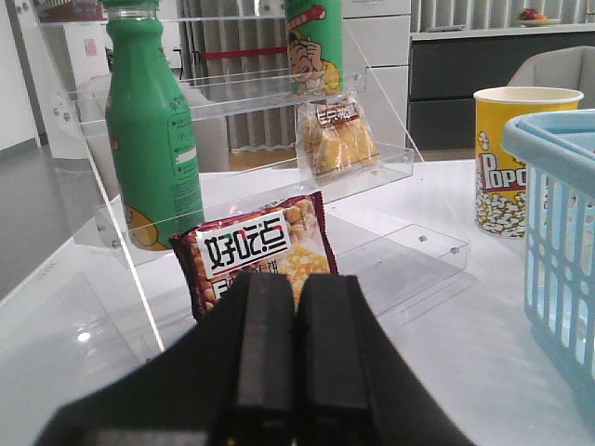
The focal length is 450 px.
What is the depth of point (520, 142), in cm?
33.8
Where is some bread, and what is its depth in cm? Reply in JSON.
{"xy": [337, 137], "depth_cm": 49.3}
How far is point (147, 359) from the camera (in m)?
0.409
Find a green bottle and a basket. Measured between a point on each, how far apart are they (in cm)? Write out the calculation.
Green bottle: at (152, 139), depth ≈ 35.0 cm
Basket: at (558, 232), depth ≈ 33.8 cm
Difference across the image ≈ 31.1 cm
Depth difference = 35.0 - 33.8 = 1.2 cm
Total distance = √(difference across the image² + depth difference²) = √(31.1² + 1.2²) = 31.1 cm
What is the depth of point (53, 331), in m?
0.458
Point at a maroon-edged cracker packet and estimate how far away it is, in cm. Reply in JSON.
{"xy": [257, 256], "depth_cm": 37.2}
